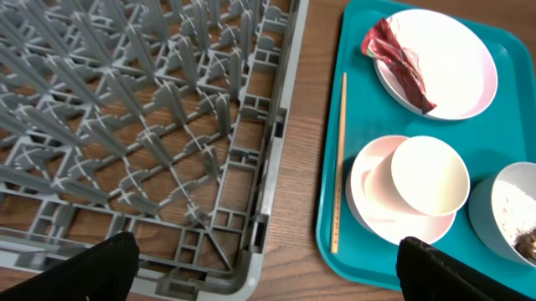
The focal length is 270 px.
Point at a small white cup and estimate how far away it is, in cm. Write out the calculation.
Position in the image: (417, 183)
Edges: (415, 214), (420, 136)
Apparent span = sqrt((420 - 415)**2 + (214 - 136)**2) = 78 px
Physical span ~ 7.4 cm
Distance = focal length * physical span / apparent span = 270 * 7.4 / 78 = 25.6 cm
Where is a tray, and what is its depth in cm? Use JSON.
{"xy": [492, 139], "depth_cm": 37.9}
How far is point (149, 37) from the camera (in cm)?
34.4
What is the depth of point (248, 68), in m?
0.359
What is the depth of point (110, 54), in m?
0.316
